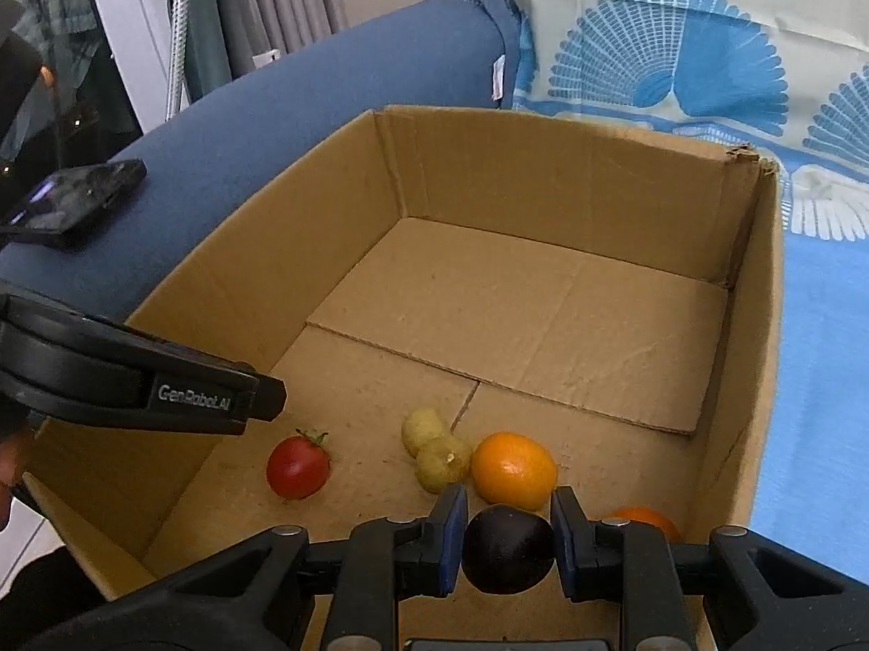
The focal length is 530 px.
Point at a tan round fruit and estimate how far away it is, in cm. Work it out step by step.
Pixel: (446, 456)
Edges: (417, 475), (471, 447)
Apparent span = sqrt((471 - 417)^2 + (475 - 447)^2) = 61 px
True span: about 3.1 cm
Distance from the camera = focal length * true span / apparent span = 530 * 3.1 / 61 = 26.9 cm
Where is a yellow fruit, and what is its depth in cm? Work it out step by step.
Pixel: (513, 469)
Edges: (472, 462), (556, 478)
Apparent span = sqrt((556 - 472)^2 + (478 - 462)^2) = 86 px
True span: about 4.0 cm
Distance from the camera = focal length * true span / apparent span = 530 * 4.0 / 86 = 24.7 cm
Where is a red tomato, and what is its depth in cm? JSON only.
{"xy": [298, 466], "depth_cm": 25.1}
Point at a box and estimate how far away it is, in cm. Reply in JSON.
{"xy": [571, 285], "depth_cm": 35.2}
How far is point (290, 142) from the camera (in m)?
0.337
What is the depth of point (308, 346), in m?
0.337
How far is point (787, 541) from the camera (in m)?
0.250
